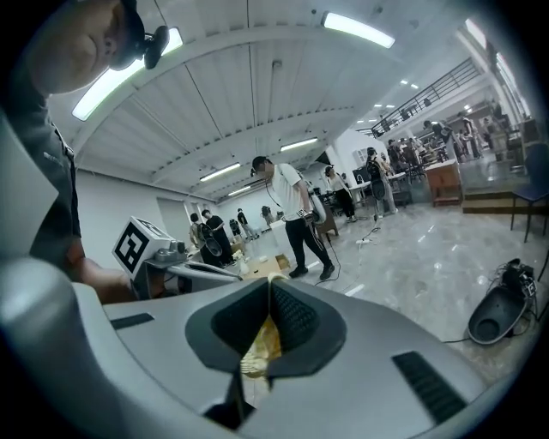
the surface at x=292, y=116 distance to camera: 2.57 m.
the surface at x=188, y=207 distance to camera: 4.29 m.
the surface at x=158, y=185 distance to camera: 2.71 m.
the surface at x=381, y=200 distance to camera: 2.42 m.
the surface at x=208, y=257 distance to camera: 2.83 m.
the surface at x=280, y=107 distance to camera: 2.17 m.
